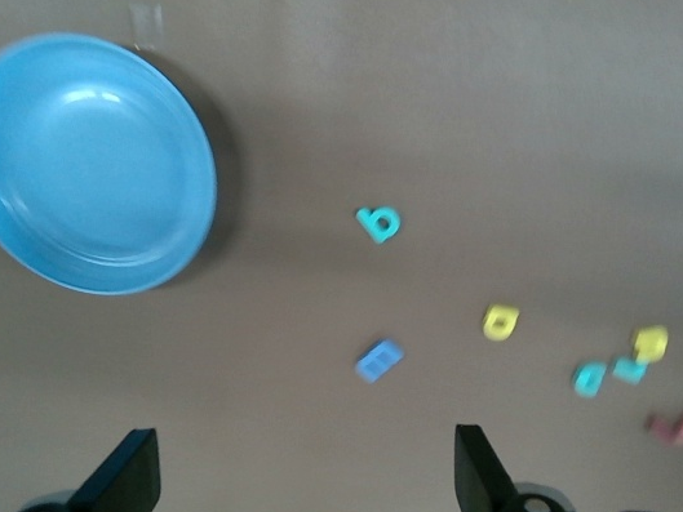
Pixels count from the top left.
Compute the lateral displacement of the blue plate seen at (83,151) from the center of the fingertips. Left by 19.4 cm
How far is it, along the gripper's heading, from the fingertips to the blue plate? Approximately 23.9 cm
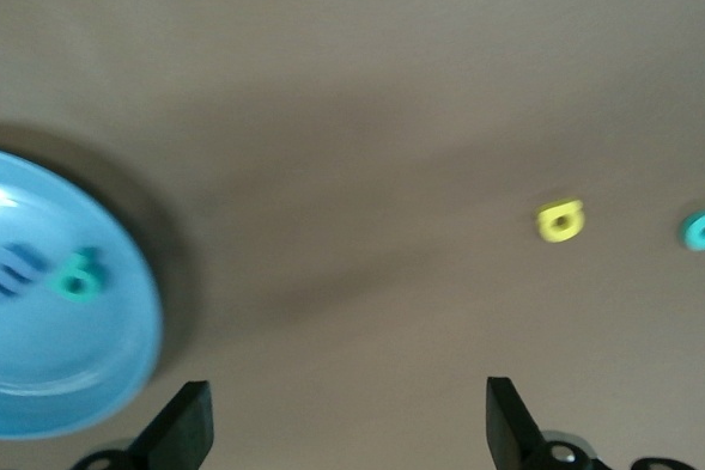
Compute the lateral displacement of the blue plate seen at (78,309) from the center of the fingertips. Left by 18.4 cm
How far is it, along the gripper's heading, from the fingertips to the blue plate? Approximately 13.0 cm
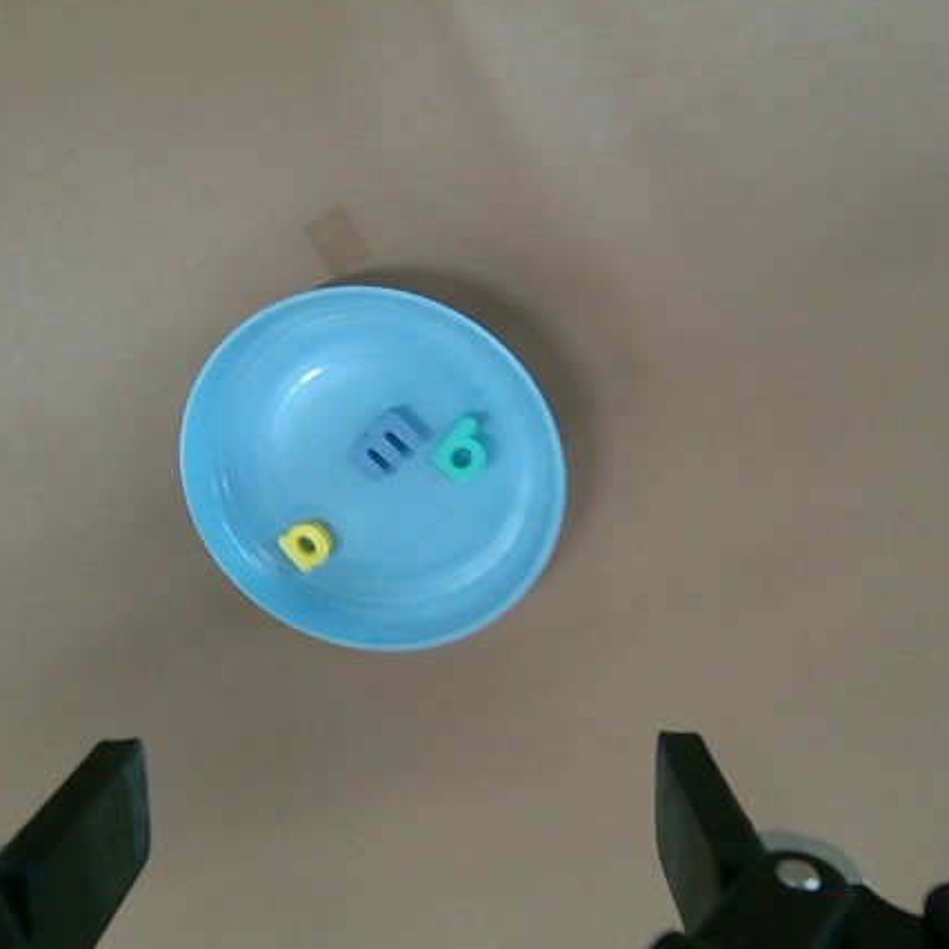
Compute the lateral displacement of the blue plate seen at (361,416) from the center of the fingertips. Left by 4.1 cm
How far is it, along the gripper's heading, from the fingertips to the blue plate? Approximately 28.6 cm
